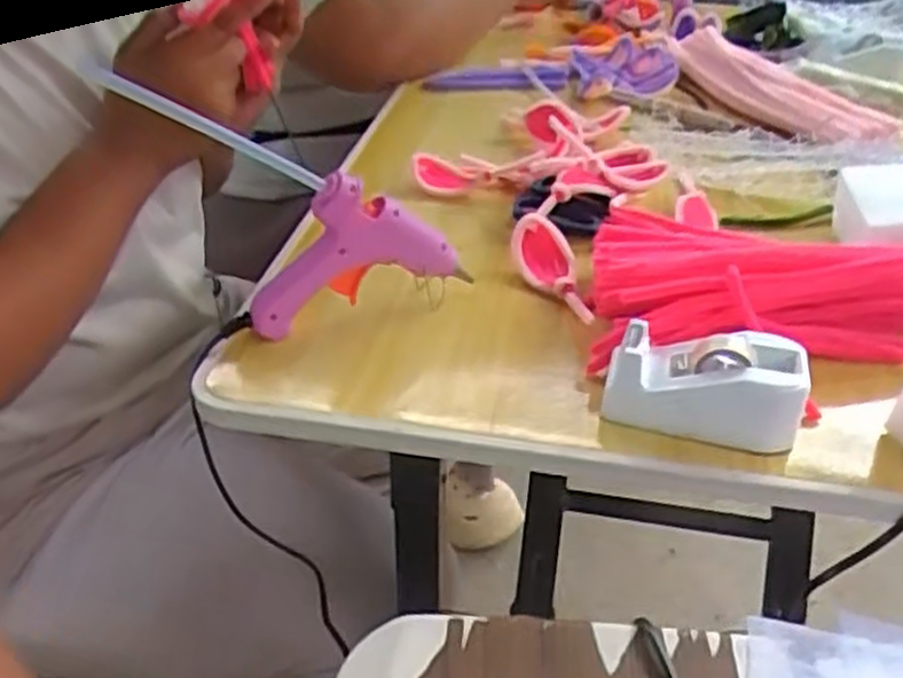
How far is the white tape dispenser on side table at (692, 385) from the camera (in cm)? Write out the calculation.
Edge pixels: (609, 360), (806, 402)
Physical size ≈ 10.9 cm
Apparent size = √((806 − 609)² + (402 − 360)²) = 201 px
Focal length ≈ 870 px
Depth = focal length × physical size / apparent size = 870 × 10.9 / 201 = 47.2 cm
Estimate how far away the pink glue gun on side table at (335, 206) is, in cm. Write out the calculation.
Edge pixels: (88, 76), (443, 236)
Physical size ≈ 23.6 cm
Apparent size = √((443 − 88)² + (236 − 76)²) = 389 px
Depth = focal length × physical size / apparent size = 870 × 23.6 / 389 = 52.8 cm
